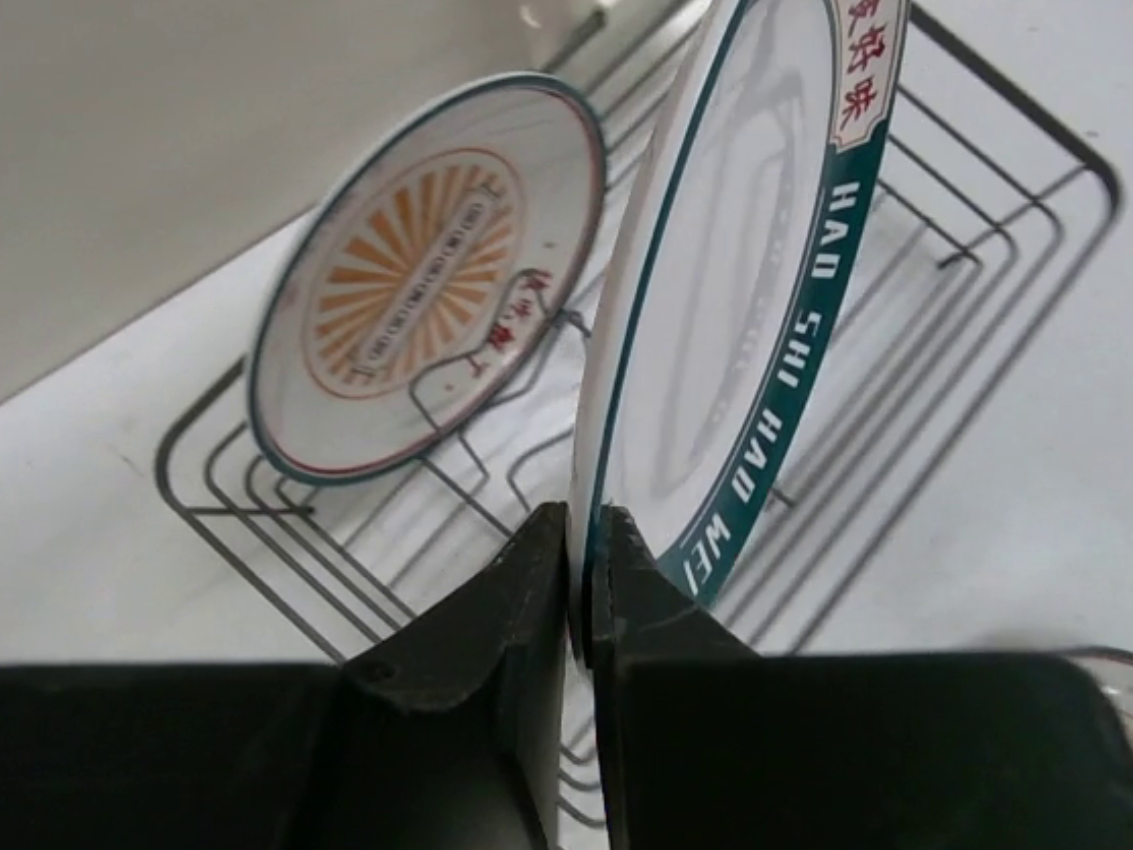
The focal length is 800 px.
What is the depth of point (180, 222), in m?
0.393
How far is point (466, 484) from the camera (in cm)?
43.1
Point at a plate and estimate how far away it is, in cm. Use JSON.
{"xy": [426, 251], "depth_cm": 33.0}
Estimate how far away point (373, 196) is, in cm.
27.6
